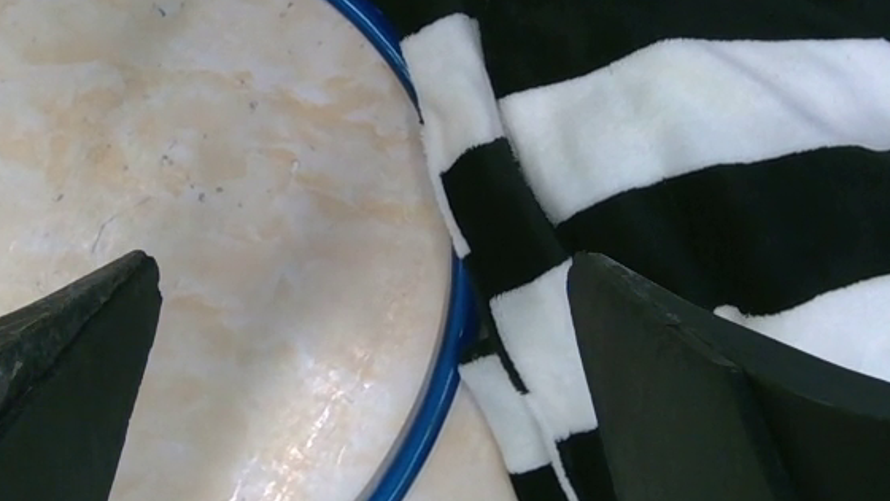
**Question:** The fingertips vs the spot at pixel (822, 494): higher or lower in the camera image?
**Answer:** Higher

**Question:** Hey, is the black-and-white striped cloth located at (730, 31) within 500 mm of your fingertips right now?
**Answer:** Yes

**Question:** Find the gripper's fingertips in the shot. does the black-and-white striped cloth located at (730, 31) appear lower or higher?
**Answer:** Higher

